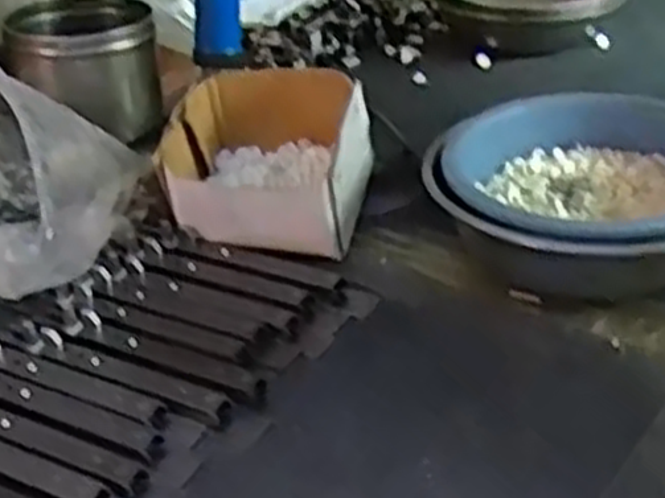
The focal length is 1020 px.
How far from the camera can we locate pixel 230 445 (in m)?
0.57

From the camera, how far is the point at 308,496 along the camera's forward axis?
53.0 cm

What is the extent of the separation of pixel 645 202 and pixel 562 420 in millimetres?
217

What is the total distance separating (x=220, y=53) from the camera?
2.856 ft

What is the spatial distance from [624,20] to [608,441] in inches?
25.08

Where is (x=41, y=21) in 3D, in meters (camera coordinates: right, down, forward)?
(-0.263, -0.205, 0.920)

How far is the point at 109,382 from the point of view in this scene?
23.86 inches

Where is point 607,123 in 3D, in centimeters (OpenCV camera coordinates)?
(20.7, -9.4, 77.5)

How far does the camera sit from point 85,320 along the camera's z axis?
657 mm

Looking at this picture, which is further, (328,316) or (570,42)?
(570,42)

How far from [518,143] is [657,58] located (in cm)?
29.6

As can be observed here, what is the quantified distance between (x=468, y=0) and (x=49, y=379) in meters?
0.63

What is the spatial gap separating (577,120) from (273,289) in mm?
275

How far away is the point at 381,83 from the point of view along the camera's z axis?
1.02 meters

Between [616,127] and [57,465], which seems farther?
[616,127]

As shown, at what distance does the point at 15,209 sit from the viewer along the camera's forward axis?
0.78 meters

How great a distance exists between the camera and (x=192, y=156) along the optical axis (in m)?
0.77

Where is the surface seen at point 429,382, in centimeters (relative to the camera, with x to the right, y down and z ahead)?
(5.9, 8.1, 62.0)

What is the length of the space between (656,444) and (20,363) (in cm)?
37.6

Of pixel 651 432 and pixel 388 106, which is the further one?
pixel 388 106

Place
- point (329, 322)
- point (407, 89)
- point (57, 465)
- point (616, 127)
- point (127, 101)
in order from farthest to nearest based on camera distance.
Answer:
point (407, 89) > point (127, 101) > point (616, 127) > point (329, 322) > point (57, 465)

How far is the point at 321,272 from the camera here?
69.7cm

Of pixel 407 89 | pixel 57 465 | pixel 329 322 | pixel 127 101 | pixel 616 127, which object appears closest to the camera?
pixel 57 465
